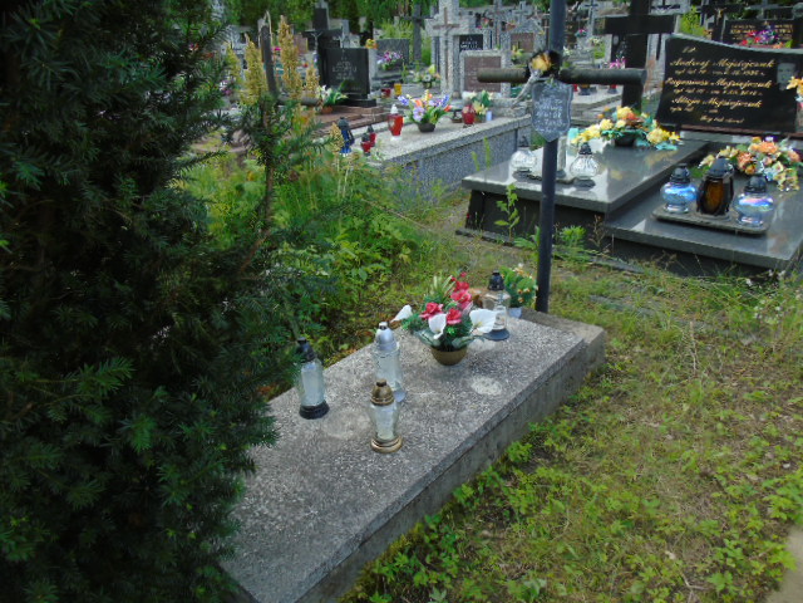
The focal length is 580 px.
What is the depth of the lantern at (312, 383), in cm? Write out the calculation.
Edge pixels: (305, 337), (314, 419)
Real size ≈ 28.4 cm
Apparent size = √((314 - 305)² + (419 - 337)²) = 82 px
Distance = focal length × real size / apparent size = 580 × 28.4 / 82 = 200.9 cm
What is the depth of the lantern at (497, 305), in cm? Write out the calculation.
Edge pixels: (496, 270), (496, 341)
Real size ≈ 29.4 cm
Apparent size = 341 - 270 = 71 px
Distance = focal length × real size / apparent size = 580 × 29.4 / 71 = 240.2 cm
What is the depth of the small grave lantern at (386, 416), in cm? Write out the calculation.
Edge pixels: (384, 379), (386, 453)
Real size ≈ 23.0 cm
Apparent size = √((386 - 384)² + (453 - 379)²) = 74 px
Distance = focal length × real size / apparent size = 580 × 23.0 / 74 = 180.3 cm
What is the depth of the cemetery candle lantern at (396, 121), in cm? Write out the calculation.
Edge pixels: (395, 104), (395, 138)
Real size ≈ 30.0 cm
Apparent size = 138 - 104 = 34 px
Distance = focal length × real size / apparent size = 580 × 30.0 / 34 = 511.8 cm
